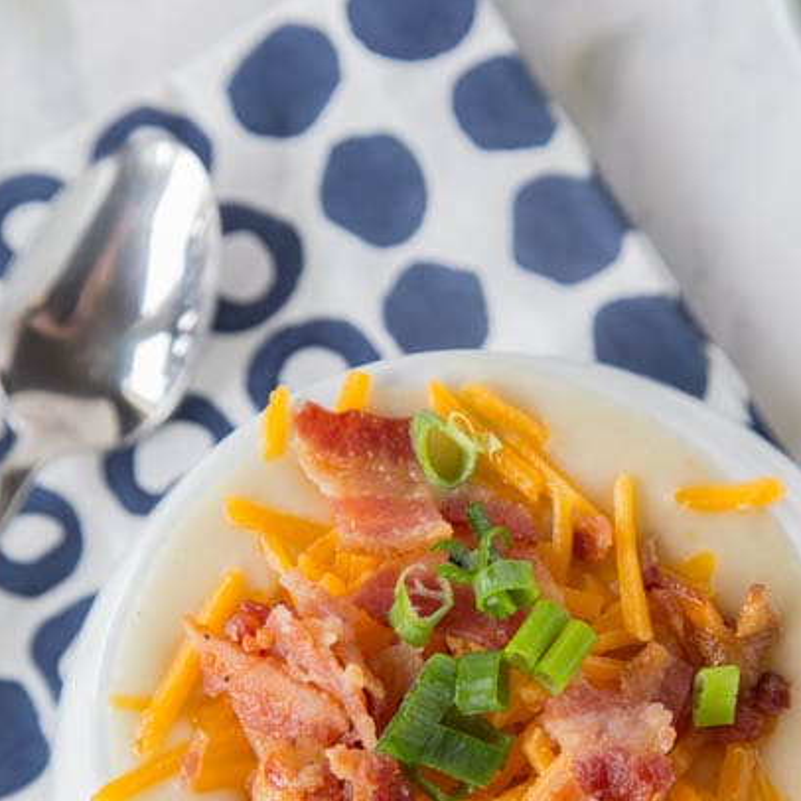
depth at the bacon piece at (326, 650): 0.377 metres.
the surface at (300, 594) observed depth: 0.384 metres.
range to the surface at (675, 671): 0.385 metres.
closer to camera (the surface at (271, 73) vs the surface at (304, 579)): The surface at (304, 579).
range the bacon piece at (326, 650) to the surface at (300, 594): 0.011 metres.
